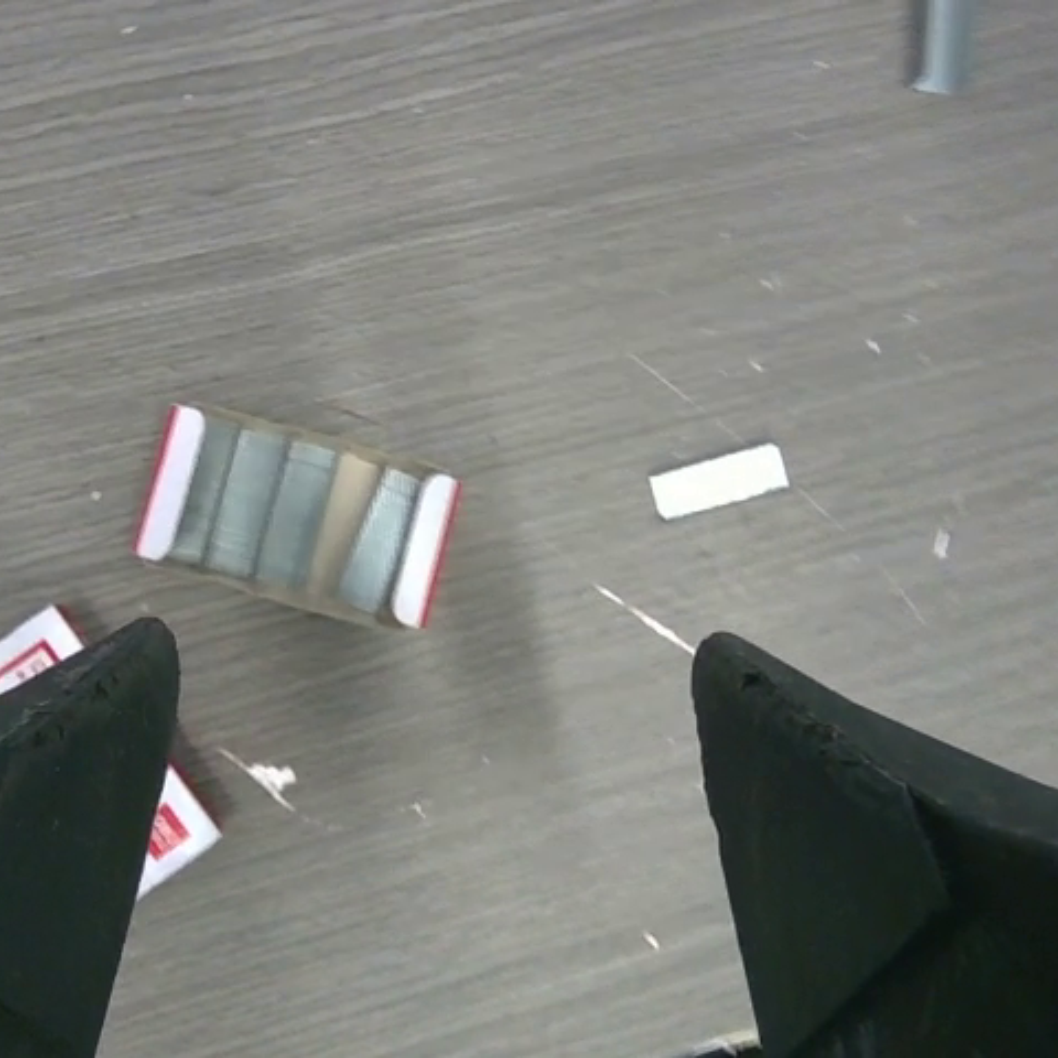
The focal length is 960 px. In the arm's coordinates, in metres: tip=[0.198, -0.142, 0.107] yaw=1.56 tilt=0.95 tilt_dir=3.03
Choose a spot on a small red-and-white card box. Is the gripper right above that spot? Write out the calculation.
Small red-and-white card box: at (1, 660)
Spot straight below the gripper: (383, 632)
Error right in the picture ≈ -0.089 m
Error up in the picture ≈ -0.007 m
Picture right, in the arm's axes = (cos(yaw), sin(yaw)) = (cos(1.56), sin(1.56)) = (0.011, 1.000)
Picture up, in the arm's axes = (-sin(yaw), cos(yaw)) = (-1.000, 0.011)
Move = error right × picture right + error up × picture up = -0.089 × (0.011, 1.000) + (-0.007) × (-1.000, 0.011) = (0.006, -0.089) m
New position = tip + move = (0.198, -0.142) + (0.006, -0.089) = (0.204, -0.231) m
Length of the move = √(0.006² + (-0.089)²) = 0.089 m
Lined up (within 0.02 m)? 0.089 ≥ 0.02, so no
